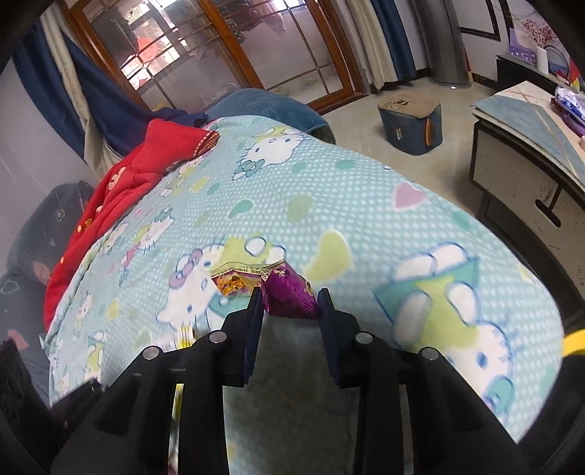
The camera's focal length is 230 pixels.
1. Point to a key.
Key not visible
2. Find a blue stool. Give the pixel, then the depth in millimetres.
(x=410, y=124), 820 mm
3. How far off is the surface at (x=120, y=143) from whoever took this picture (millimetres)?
900
